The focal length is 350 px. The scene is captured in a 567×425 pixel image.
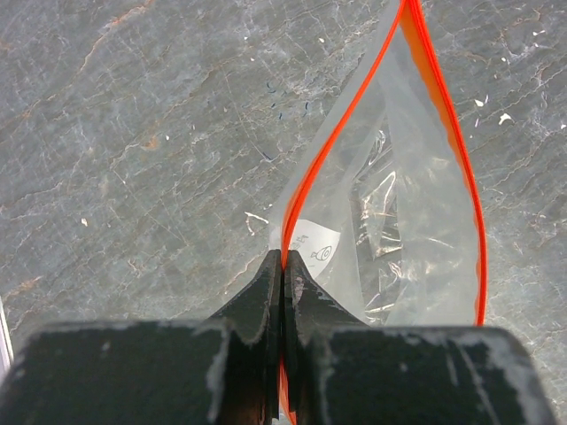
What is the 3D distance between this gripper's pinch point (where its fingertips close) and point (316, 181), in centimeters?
20.8

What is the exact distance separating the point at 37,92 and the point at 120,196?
0.569 ft

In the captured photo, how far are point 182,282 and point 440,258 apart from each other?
26.4 cm

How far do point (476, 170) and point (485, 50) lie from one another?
108mm

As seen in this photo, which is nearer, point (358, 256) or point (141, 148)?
point (358, 256)

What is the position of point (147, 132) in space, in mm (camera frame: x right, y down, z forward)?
(-157, -88, 381)

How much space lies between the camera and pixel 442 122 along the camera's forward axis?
0.324m

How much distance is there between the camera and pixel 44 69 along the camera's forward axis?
41.2cm

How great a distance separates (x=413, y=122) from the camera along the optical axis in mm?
328

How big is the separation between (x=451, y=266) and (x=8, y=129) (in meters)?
0.534

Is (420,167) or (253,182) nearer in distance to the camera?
(420,167)

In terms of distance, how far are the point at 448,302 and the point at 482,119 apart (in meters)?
0.169

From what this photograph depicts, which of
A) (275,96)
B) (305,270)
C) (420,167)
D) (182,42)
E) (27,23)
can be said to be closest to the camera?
(305,270)

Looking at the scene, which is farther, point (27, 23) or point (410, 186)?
point (27, 23)

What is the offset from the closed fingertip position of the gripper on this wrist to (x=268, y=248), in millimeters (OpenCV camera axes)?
(-18, 18, 202)

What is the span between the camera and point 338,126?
1.101 ft

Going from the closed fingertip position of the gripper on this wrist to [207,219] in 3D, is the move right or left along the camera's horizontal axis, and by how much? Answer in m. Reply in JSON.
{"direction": "left", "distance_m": 0.083}

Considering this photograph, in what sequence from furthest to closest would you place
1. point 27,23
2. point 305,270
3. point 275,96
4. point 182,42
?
point 27,23
point 182,42
point 275,96
point 305,270

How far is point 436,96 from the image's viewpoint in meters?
0.325

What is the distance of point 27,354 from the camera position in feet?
0.103

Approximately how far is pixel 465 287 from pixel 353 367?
13.05 inches

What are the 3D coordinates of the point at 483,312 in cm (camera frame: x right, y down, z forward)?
(17.3, 9.0, 30.5)

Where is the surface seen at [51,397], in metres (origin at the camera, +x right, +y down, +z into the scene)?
(-0.020, 0.016, 0.029)

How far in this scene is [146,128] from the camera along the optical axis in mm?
381

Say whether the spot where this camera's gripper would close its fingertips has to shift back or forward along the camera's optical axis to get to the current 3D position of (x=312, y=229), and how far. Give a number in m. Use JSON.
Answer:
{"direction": "forward", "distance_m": 0.200}

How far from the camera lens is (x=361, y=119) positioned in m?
0.333

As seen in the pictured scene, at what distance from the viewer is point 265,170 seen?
0.351 m
